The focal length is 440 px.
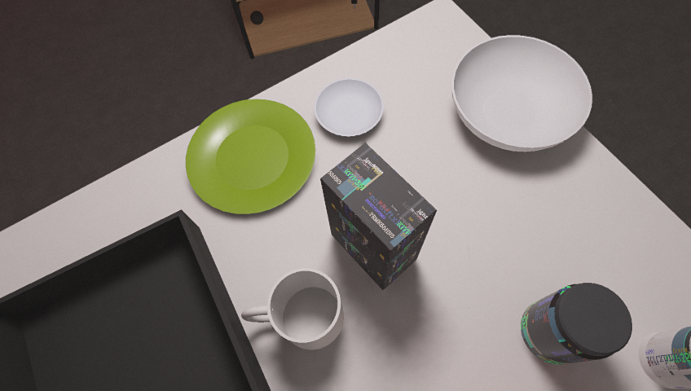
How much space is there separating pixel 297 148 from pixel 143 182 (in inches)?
8.95

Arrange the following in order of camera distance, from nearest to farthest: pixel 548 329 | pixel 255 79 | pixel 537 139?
1. pixel 548 329
2. pixel 537 139
3. pixel 255 79

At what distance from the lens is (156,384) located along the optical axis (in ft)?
1.720

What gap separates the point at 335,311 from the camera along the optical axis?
0.550m

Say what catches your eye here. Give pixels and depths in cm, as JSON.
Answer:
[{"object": "box", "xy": [376, 214], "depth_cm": 41.8}, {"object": "bowl", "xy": [349, 107], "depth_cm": 67.1}, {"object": "plate", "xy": [250, 156], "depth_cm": 64.3}]

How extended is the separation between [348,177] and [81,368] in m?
0.406

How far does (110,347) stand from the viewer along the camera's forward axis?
1.782 ft

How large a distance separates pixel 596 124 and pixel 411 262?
1.459 meters

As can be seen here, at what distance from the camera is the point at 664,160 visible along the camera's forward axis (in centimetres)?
161.1

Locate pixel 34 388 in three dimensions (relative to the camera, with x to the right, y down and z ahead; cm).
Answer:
(-36.7, 22.8, 52.3)

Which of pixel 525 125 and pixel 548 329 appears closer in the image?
pixel 548 329

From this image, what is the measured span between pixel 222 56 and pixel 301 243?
59.67 inches

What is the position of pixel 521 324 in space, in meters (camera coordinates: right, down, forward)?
(0.210, 0.155, 0.532)

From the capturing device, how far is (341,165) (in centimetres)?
44.0

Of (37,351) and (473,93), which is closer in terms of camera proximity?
(37,351)

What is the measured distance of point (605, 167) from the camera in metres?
0.620

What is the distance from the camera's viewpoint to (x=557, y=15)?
190.4cm

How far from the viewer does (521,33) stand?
1.870 metres
